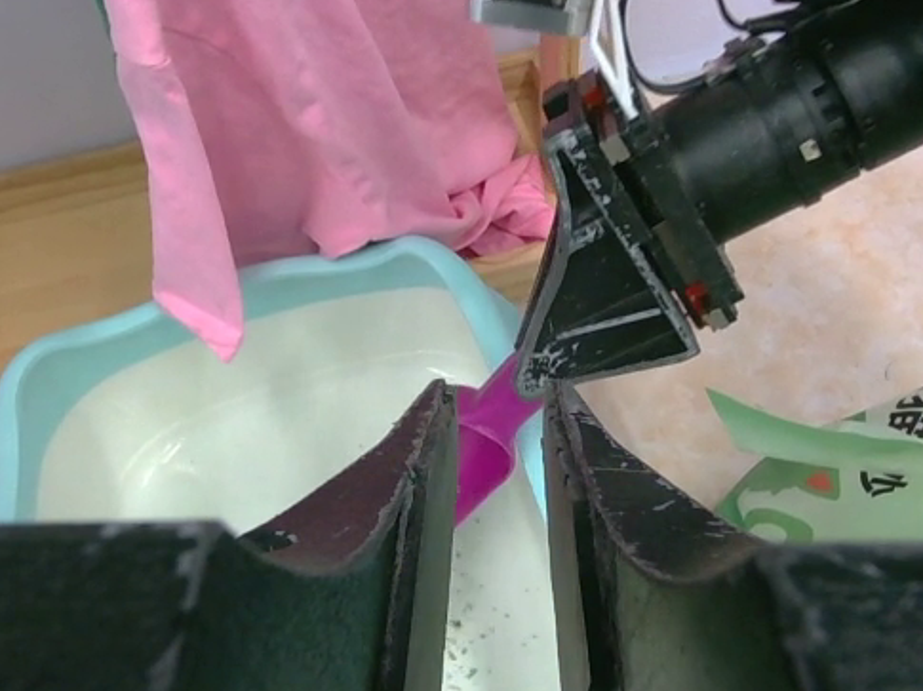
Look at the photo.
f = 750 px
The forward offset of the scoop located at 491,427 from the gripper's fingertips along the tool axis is 0.09 m.
